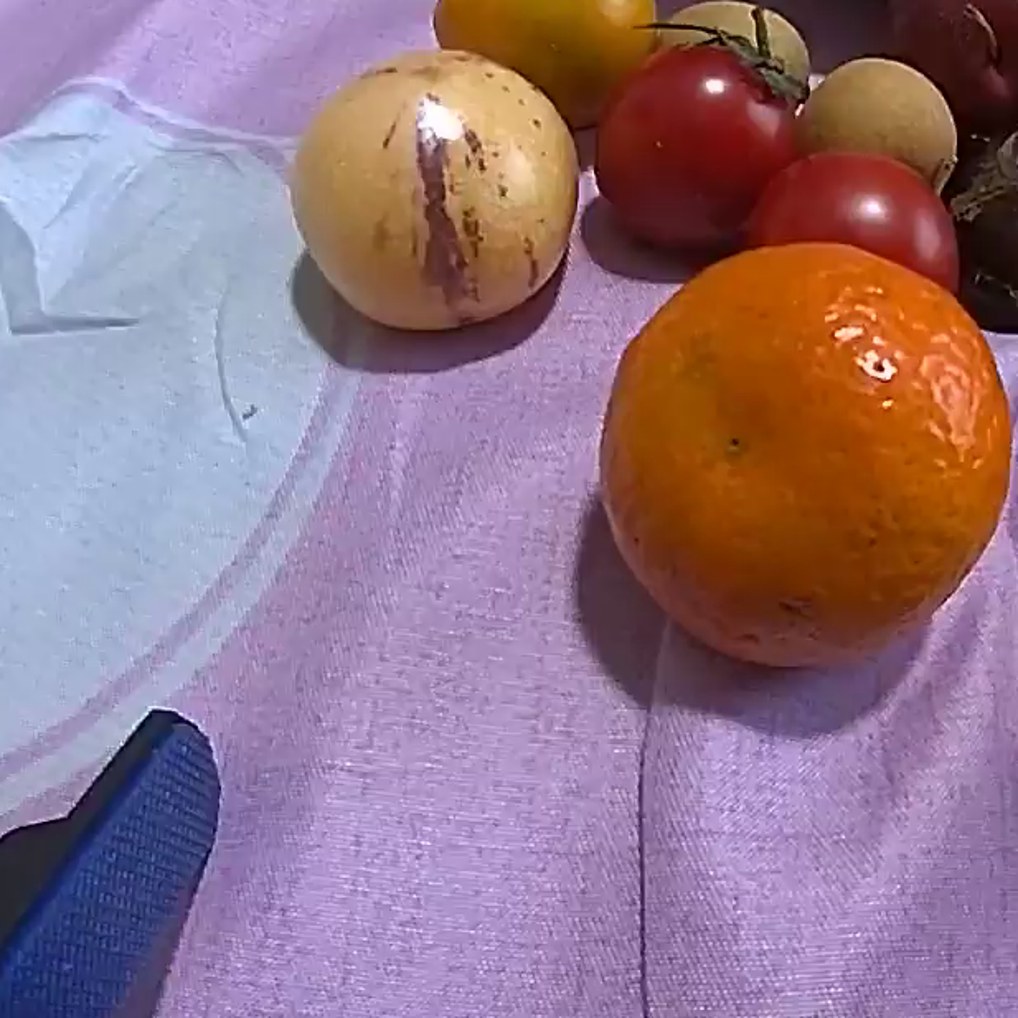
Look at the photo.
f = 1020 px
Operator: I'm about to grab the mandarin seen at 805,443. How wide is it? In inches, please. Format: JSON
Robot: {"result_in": 1.7}
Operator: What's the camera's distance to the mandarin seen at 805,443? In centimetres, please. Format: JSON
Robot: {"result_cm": 9.6}
